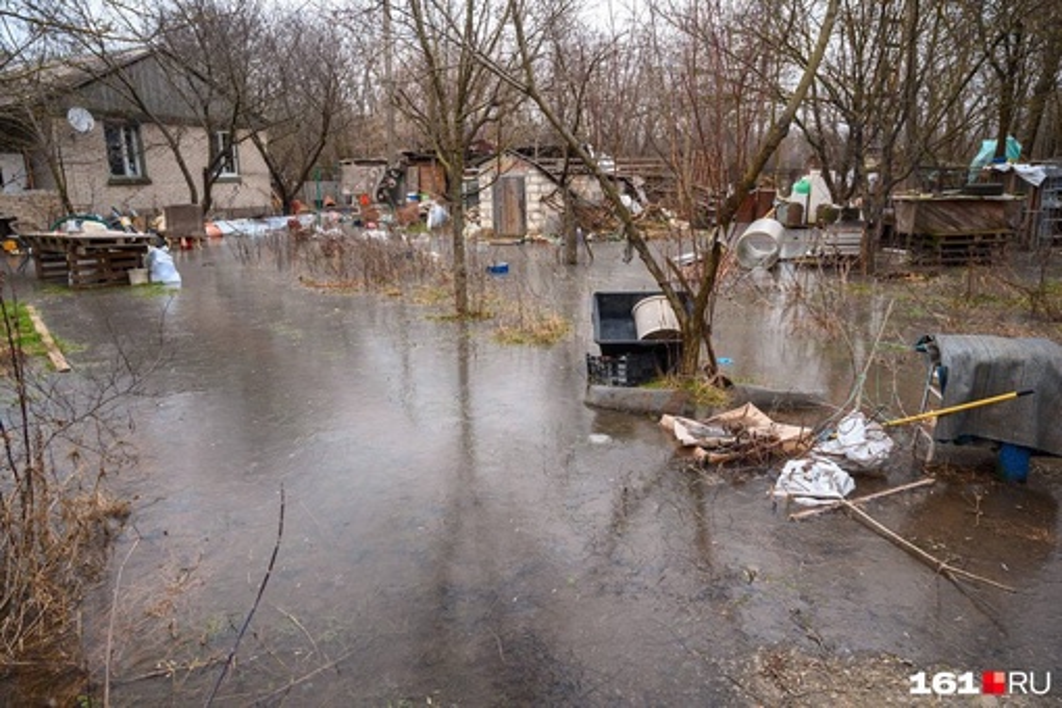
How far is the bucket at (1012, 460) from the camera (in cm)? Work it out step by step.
Edges: (1014, 445), (1014, 482)
Physical size ≈ 24.1 cm
Size in the image = 482 − 445 = 37 px
Focal length ≈ 700 px
Distance from the camera = focal length × physical size ÷ size in the image = 700 × 24.1 ÷ 37 = 455.9 cm
